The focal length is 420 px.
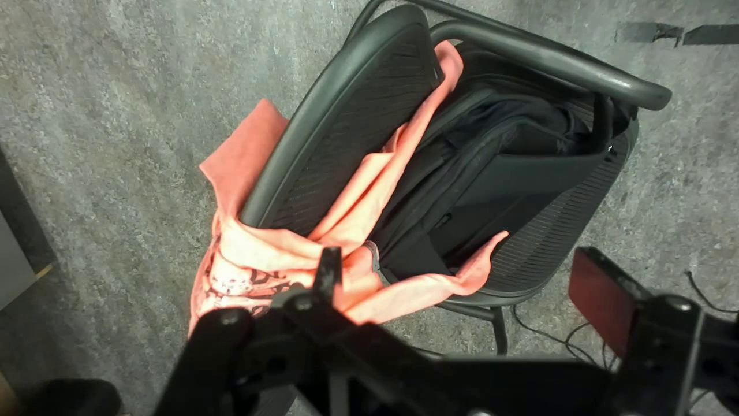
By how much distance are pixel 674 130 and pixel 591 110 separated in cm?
72.4

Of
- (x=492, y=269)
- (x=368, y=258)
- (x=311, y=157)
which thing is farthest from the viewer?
(x=492, y=269)

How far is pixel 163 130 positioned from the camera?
1.338 meters

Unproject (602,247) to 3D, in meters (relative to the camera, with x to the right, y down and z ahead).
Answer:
(0.734, 0.123, 1.342)

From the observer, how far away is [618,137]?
730 mm

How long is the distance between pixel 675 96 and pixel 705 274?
0.596m

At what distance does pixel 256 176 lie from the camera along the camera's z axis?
0.367 metres

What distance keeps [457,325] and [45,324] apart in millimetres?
1731

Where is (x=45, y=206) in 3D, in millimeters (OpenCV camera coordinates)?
(-1155, -7, 1505)

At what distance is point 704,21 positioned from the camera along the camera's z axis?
1.111 meters

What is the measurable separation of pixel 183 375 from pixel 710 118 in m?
1.505

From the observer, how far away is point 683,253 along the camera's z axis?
1.335m

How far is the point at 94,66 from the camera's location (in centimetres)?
125.9

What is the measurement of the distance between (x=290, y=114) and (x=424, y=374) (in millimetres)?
1272

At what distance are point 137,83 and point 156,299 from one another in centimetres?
86.2

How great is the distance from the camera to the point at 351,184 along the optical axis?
0.408 meters

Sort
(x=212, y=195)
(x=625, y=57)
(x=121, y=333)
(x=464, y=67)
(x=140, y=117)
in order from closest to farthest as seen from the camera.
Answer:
(x=464, y=67), (x=625, y=57), (x=140, y=117), (x=212, y=195), (x=121, y=333)

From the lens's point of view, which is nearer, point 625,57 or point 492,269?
point 492,269

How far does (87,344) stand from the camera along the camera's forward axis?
6.099ft

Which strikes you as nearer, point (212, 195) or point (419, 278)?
point (419, 278)

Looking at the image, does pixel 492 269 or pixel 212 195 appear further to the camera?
pixel 212 195

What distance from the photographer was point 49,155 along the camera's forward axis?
4.614ft

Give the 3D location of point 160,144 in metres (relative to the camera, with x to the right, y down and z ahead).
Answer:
(-0.675, -0.205, 1.362)
